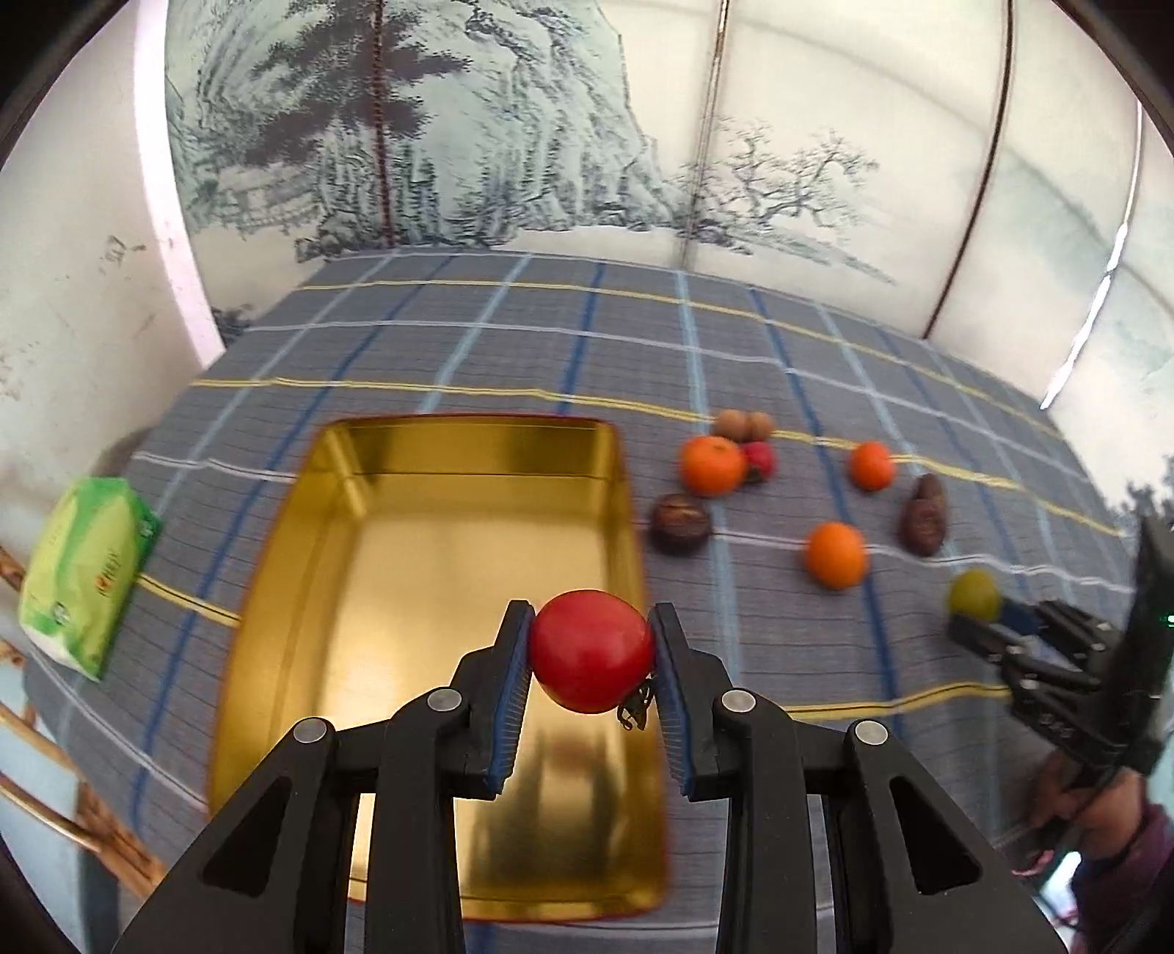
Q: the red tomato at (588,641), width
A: That'd be about 0.029 metres.
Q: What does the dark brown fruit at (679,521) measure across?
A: Around 0.036 metres across.
